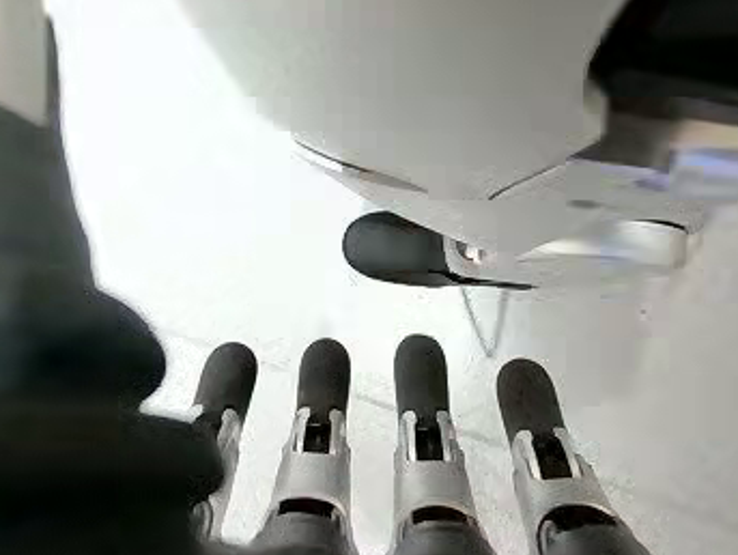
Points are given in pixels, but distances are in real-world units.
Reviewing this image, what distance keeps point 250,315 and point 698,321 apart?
1.388 feet

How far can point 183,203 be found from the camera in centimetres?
65.5

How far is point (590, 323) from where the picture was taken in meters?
0.70

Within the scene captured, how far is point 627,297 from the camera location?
690 millimetres

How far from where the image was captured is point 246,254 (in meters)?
0.65

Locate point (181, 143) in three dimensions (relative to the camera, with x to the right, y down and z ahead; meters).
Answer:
(-0.183, -0.132, 0.643)

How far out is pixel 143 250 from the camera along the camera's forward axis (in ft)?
2.16

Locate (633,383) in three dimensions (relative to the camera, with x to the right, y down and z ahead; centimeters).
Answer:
(25.5, 10.1, 67.8)

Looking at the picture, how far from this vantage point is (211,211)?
25.66 inches

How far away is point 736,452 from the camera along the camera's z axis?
632mm

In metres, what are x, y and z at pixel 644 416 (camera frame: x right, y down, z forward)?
(0.261, 0.130, 0.670)

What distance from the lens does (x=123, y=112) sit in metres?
0.62

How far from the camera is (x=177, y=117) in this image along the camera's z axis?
24.80 inches
